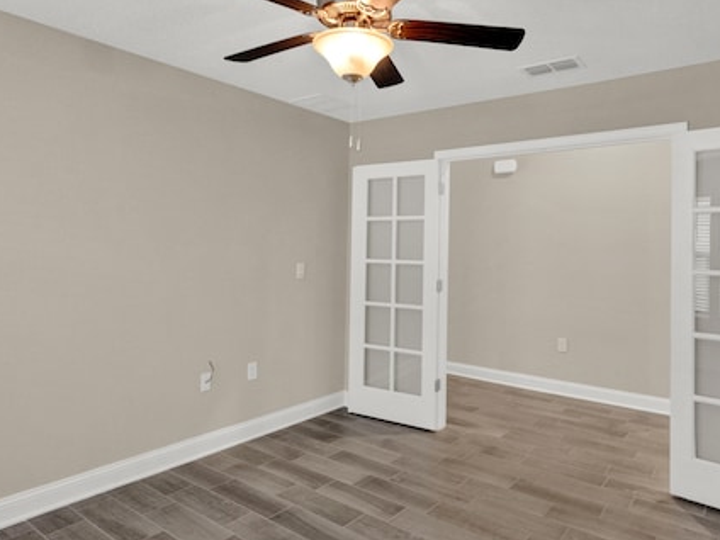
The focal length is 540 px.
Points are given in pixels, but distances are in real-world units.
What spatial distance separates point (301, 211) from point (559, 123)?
207 cm

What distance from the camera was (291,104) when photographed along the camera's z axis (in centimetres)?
421

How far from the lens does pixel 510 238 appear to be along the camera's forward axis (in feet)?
18.0

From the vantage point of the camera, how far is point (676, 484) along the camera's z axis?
3065 millimetres

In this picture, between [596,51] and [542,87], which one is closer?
[596,51]

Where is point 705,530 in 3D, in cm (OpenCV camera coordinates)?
(176, 132, 273)

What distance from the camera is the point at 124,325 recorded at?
3.30 metres

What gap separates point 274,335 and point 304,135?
5.34 feet

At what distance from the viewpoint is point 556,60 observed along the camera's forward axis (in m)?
3.07

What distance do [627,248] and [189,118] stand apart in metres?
3.80

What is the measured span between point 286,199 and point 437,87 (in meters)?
1.45

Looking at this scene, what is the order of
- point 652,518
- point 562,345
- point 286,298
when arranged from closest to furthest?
point 652,518 < point 286,298 < point 562,345

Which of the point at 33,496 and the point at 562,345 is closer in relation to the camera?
the point at 33,496

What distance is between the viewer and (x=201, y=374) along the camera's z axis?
3.73 m

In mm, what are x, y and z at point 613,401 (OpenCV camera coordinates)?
(2289, 1175, 4792)

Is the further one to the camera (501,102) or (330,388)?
(330,388)

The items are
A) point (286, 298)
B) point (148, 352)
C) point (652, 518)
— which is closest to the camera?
point (652, 518)

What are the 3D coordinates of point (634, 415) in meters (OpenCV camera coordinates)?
(2.34, 1.23, 4.53)

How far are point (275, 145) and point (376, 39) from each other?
2370mm

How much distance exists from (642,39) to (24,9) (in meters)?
3.17

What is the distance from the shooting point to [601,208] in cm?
486

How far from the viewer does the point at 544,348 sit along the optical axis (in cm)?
522

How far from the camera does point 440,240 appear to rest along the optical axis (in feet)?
13.6
